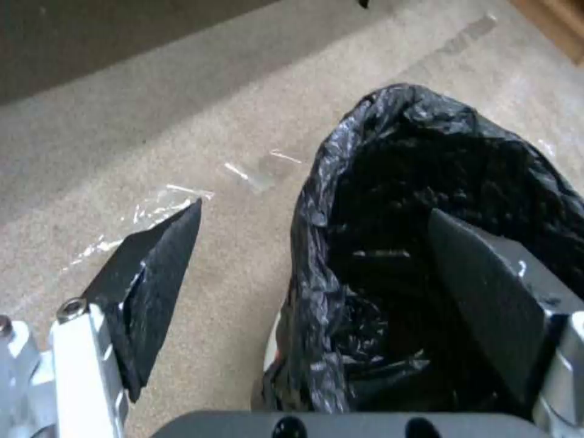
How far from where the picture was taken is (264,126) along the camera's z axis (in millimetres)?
539

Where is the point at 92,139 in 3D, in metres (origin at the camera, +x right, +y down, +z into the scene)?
(-0.301, -0.087, 0.447)

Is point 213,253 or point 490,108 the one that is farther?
point 490,108

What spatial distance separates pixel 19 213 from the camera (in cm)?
38.4

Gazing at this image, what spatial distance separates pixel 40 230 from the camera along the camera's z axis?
0.383 m

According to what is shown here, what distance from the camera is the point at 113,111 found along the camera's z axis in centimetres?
47.3

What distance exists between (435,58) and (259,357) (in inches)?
28.33

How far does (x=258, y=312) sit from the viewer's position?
1.384 feet

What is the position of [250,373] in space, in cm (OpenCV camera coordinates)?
(-5.4, 15.6, 39.1)

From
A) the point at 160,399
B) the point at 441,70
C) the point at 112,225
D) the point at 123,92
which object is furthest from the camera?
the point at 441,70

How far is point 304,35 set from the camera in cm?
66.0

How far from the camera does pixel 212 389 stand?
0.372 metres

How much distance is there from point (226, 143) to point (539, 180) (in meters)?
0.417

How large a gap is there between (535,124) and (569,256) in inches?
28.39

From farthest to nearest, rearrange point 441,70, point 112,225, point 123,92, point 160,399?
1. point 441,70
2. point 123,92
3. point 112,225
4. point 160,399

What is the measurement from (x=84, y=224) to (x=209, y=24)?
0.375 metres

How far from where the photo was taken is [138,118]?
1.572ft

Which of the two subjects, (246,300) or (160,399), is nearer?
(160,399)

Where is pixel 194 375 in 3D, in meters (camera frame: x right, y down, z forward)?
(-0.122, 0.150, 0.372)

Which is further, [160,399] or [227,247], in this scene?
[227,247]

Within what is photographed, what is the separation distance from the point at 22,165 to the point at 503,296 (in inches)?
21.40

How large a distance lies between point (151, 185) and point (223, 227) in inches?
4.61

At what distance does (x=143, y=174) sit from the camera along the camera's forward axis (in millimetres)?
447
